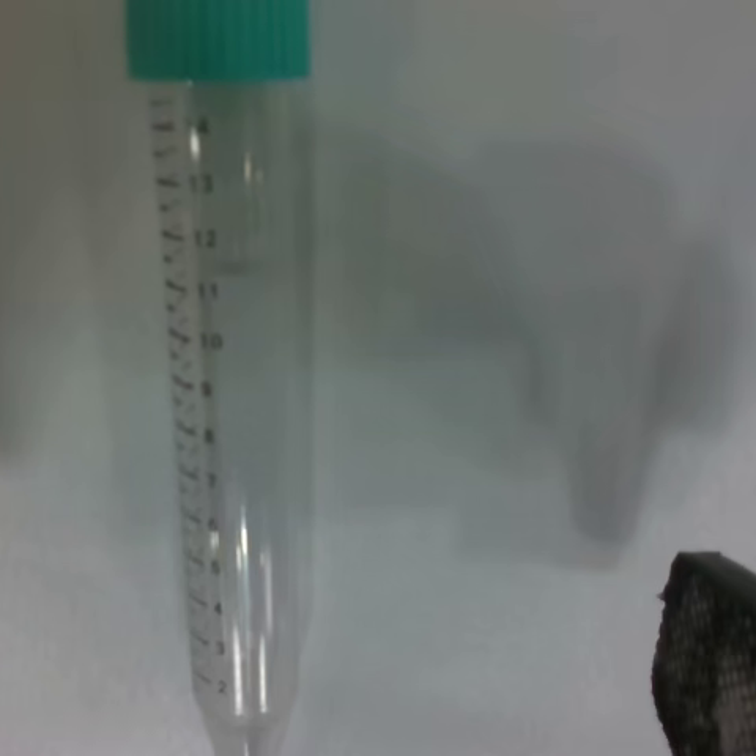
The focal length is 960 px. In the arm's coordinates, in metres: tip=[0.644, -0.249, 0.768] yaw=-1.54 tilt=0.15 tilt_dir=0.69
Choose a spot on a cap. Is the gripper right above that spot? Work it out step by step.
Cap: at (181, 40)
Where the gripper would land: (294, 538)
Offset right in the image ≈ -0.013 m
Offset up in the image ≈ 0.068 m
Image right, in the arm's axes = (cos(yaw), sin(yaw)) = (cos(-1.54), sin(-1.54)) = (0.031, -1.000)
Image up, in the arm's axes = (-sin(yaw), cos(yaw)) = (1.000, 0.031)
Move = offset right · image right + offset up · image up = -0.013 · (0.031, -1.000) + 0.068 · (1.000, 0.031) = (0.068, 0.015) m
New position = tip + move = (0.644, -0.249) + (0.068, 0.015) = (0.712, -0.234) m
Length of the move = √(0.068² + 0.015²) = 0.070 m
Lined up (within 0.02 m)? 0.070 ≥ 0.02, so no
